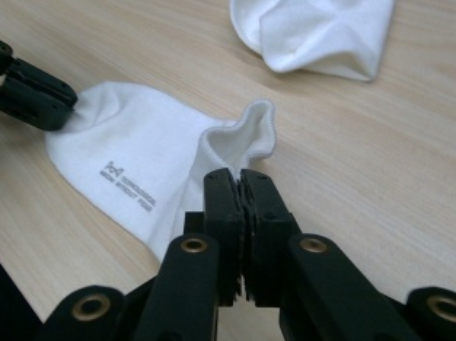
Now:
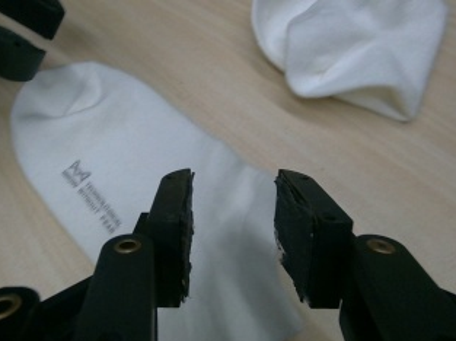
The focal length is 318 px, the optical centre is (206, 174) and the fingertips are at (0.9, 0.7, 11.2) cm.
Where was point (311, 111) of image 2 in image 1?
[288, 84]
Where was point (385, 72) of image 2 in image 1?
[344, 42]
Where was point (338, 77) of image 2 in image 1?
[306, 53]
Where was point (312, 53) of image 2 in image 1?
[282, 36]
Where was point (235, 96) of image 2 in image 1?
[224, 82]
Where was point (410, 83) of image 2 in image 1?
[367, 49]
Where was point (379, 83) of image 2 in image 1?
[339, 51]
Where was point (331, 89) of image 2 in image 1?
[301, 62]
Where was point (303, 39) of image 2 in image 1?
[273, 26]
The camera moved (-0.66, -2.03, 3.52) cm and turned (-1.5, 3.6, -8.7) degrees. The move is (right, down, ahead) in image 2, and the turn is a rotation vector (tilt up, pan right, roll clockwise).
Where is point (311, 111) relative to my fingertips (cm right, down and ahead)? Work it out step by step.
Match in image 1: (288, 84)
Lens distortion: small
With the camera's turn undone = (288, 84) rotated by (1.5, -3.6, 8.7) degrees = (281, 88)
Shift in x = 281 - 311 = -30 px
Pixels from centre = 281 - 206 = 75 px
Depth = (focal length × move right - pixels from centre × move ahead) / shift = (318 × (-0.66) - 75 × 3.52) / (-30) = (-209.88 - 264) / (-30) = -473.88 / (-30) = 15.8 cm
Right of the camera = (x - centre x) × depth / focal length = (311 - 206) × 15.8 / 318 = 5.2 cm
Down from the camera = (y - centre y) × depth / focal length = (111 - 174) × 15.8 / 318 = -3.1 cm
Offset = (right, down, depth) - fingertips = (5.2, -3.1, 15.8) - (0.9, 0.7, 11.2) = (4.3, -3.8, 4.6) cm
Is that point where the fingertips would close? no
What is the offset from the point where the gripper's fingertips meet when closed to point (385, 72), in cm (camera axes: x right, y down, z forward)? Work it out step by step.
Match in image 1: (344, 42)
Lens distortion: small
With the camera's turn undone = (344, 42) rotated by (1.5, -3.6, 8.7) degrees = (341, 56)
Shift in x = 341 - 385 = -44 px
Pixels from centre = 341 - 206 = 135 px
Depth = (focal length × move right - pixels from centre × move ahead) / shift = (318 × (-0.66) - 135 × 3.52) / (-44) = (-209.88 - 475.2) / (-44) = -685.08 / (-44) = 15.6 cm
Right of the camera ≈ 8.9 cm
Down from the camera ≈ -5.1 cm
Offset = (right, down, depth) - fingertips = (8.9, -5.1, 15.6) - (0.9, 0.7, 11.2) = (8.0, -5.8, 4.4) cm
Is that point where the fingertips would close? no
